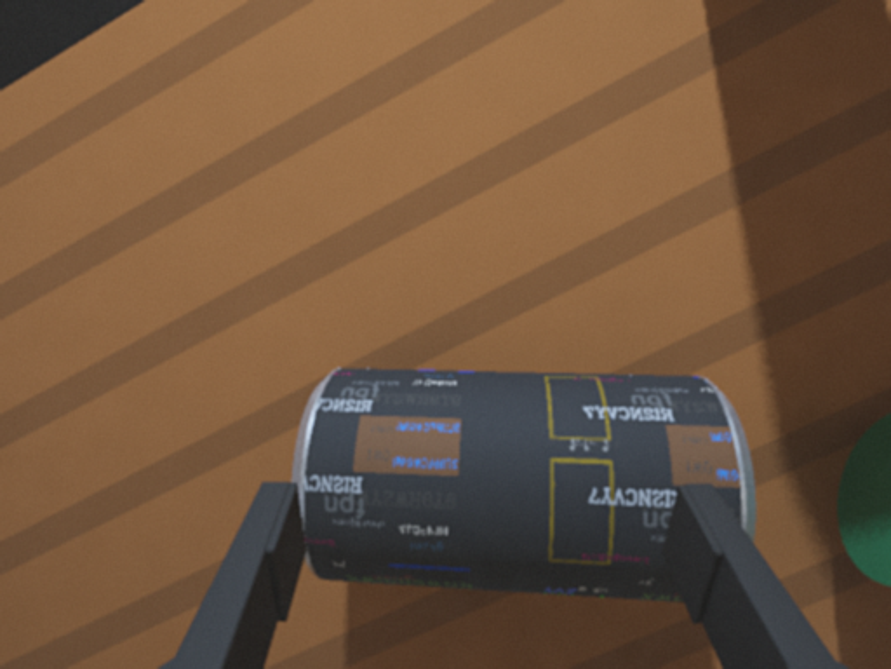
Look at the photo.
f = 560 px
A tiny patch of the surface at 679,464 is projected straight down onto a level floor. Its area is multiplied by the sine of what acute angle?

65°

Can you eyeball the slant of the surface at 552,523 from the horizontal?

2°

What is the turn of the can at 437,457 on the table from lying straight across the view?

1°

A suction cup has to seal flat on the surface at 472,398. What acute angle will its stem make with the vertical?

57°

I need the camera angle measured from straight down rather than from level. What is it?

6°

